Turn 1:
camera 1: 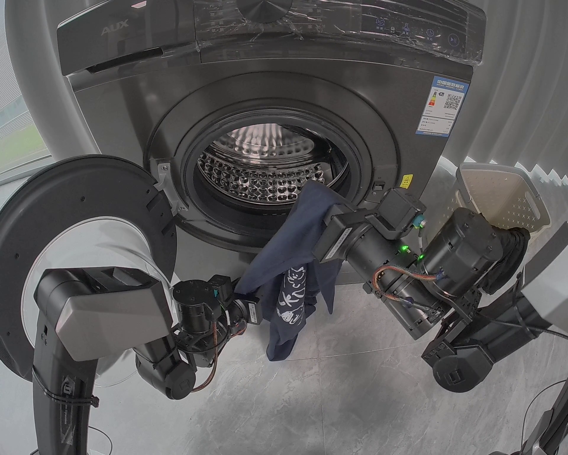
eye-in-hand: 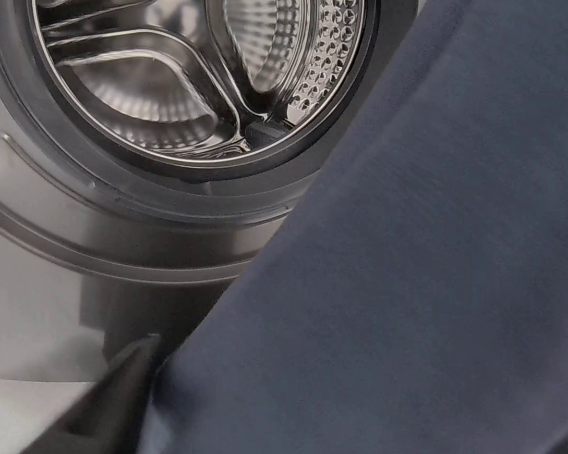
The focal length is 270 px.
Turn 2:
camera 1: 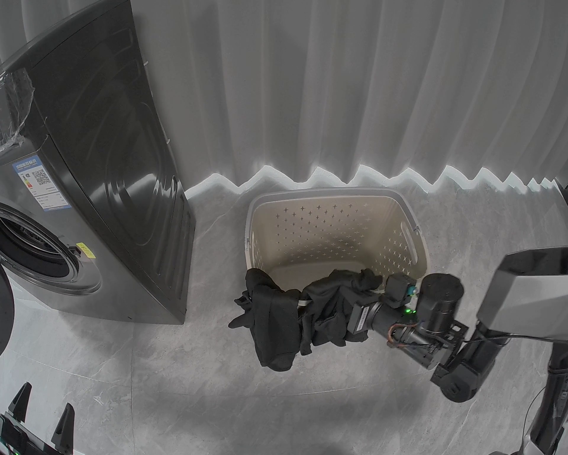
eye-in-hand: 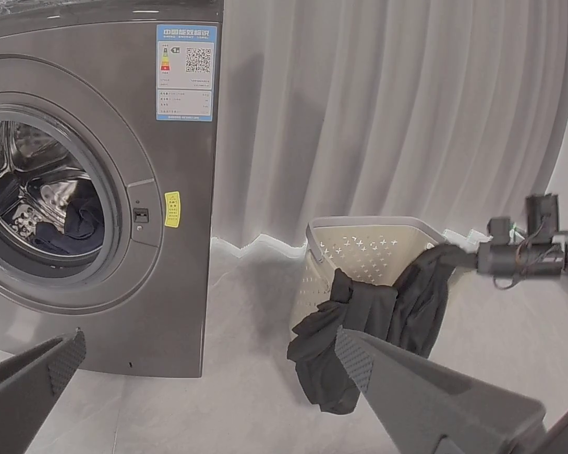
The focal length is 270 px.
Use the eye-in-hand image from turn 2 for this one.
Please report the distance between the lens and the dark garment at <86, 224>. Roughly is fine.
About 49 cm
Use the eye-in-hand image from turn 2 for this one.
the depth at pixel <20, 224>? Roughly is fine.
About 47 cm
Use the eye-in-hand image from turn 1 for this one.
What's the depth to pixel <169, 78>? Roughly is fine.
About 37 cm
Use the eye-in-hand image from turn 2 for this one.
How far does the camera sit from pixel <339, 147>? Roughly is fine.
About 99 cm
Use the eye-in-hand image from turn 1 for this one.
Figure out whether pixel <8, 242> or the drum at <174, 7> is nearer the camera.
Pixel <8, 242>
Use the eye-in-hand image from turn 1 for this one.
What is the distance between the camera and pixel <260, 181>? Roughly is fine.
About 23 cm
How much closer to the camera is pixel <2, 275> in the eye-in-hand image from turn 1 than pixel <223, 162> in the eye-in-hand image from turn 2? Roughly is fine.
79 cm
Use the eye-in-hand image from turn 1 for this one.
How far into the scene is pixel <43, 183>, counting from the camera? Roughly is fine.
About 12 cm
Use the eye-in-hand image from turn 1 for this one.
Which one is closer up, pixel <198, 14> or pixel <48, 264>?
Pixel <48, 264>
